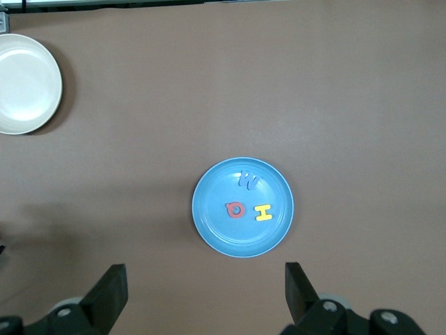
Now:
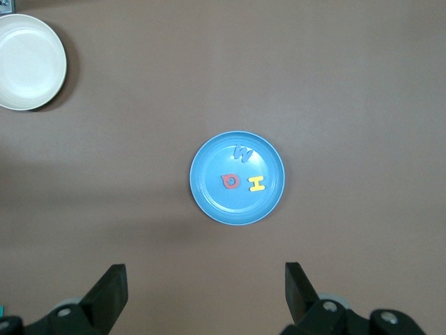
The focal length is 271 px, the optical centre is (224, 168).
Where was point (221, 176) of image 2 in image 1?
[226, 204]
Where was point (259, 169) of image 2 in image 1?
[266, 197]
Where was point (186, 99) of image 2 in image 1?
[188, 122]
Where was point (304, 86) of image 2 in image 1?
[314, 109]
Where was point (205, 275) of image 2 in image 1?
[208, 309]
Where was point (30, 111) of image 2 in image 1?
[24, 134]
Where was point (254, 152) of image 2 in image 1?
[260, 179]
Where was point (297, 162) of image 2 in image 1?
[306, 189]
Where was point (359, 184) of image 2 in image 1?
[373, 213]
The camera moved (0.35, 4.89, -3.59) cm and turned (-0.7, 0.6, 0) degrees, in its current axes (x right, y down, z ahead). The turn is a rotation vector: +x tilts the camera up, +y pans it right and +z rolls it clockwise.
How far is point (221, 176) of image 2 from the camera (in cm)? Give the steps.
In image 1: (226, 204)
Lens distortion: small
With the camera's turn undone = (226, 204) rotated by (0.7, -0.6, 0) degrees = (223, 201)
Shift in y = 201 - 176 = 25 px
Pixels from centre = 201 - 168 = 33 px
Depth = (focal length · move down - pixels from centre · move ahead) / shift = (271 · 4.89 - 33 · (-3.59)) / 25 = (1325.19 - (-118.47)) / 25 = 1443.66 / 25 = 57.7 cm
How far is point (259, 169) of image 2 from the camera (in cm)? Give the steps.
In image 1: (266, 197)
Lens distortion: small
With the camera's turn undone = (266, 197) rotated by (0.7, -0.6, 0) degrees = (263, 194)
Shift in y = 194 - 169 = 25 px
Pixels from centre = 194 - 168 = 26 px
Depth = (focal length · move down - pixels from centre · move ahead) / shift = (271 · 4.89 - 26 · (-3.59)) / 25 = (1325.19 - (-93.34)) / 25 = 1418.53 / 25 = 56.7 cm
